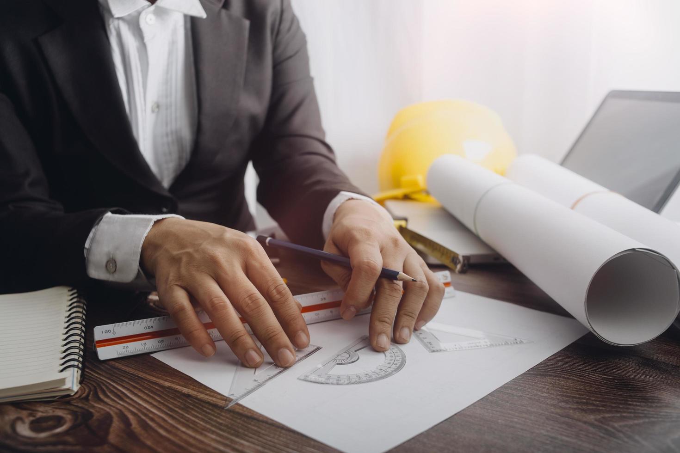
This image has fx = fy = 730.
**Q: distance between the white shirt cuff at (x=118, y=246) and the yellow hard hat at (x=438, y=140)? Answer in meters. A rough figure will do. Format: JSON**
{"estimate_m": 0.55}

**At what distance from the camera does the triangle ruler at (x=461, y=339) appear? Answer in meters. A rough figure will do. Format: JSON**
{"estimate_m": 0.64}

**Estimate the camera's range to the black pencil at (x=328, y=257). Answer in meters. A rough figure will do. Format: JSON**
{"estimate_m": 0.67}

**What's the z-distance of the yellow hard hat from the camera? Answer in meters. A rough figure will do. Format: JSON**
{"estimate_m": 1.07}

